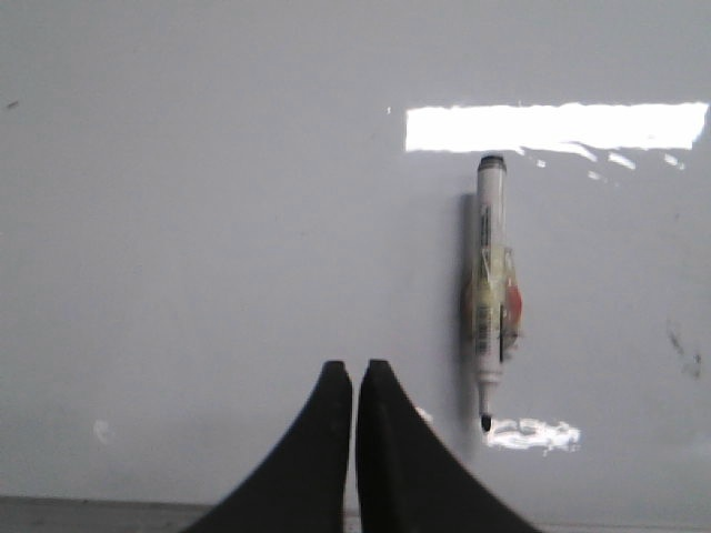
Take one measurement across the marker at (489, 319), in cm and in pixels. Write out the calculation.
Real size ≈ 13.9 cm
Opposite edges: (489, 156), (489, 430)
Apparent size = 430 - 156 = 274 px
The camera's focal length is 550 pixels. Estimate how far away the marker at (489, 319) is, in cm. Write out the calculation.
Distance = focal length · real size / apparent size = 550 · 13.9 / 274 = 27.9 cm
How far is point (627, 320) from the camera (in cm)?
30.0
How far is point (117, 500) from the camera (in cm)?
26.4
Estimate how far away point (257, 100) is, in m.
0.33
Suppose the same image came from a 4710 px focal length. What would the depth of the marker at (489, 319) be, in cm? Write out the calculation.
Distance = focal length · real size / apparent size = 4710 · 13.9 / 274 = 238.9 cm
